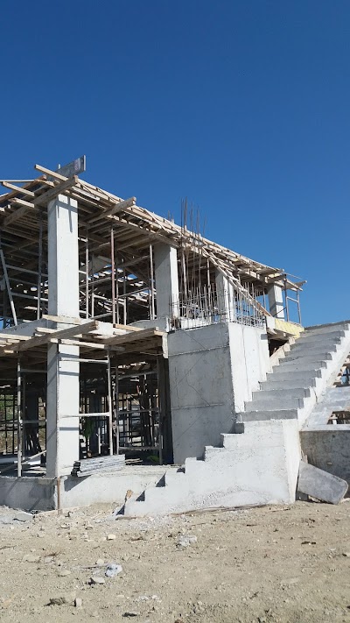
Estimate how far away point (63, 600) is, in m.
5.355
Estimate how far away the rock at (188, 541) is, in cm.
746.9
